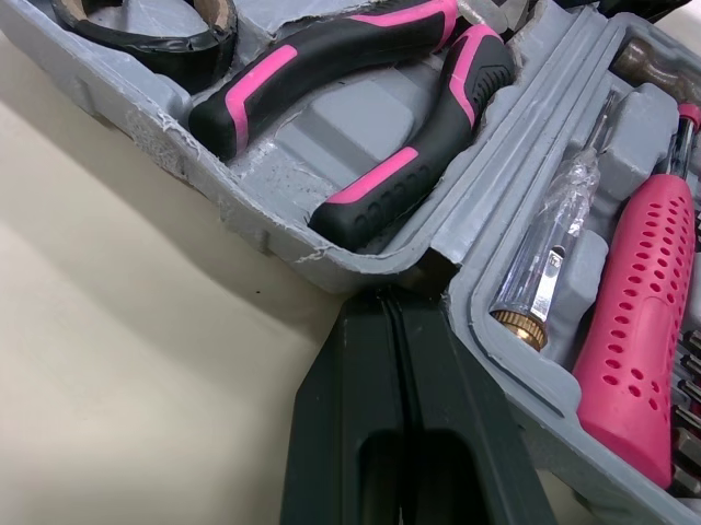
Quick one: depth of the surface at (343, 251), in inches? 3.2in or so.
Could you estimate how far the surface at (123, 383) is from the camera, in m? The camera is 0.081m from the surface at (123, 383).
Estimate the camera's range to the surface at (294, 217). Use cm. Approximately 10.1cm.
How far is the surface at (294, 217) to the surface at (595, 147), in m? It's about 0.097m.
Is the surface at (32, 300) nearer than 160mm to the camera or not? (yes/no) yes
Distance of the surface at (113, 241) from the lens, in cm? Looks like 9.2cm.
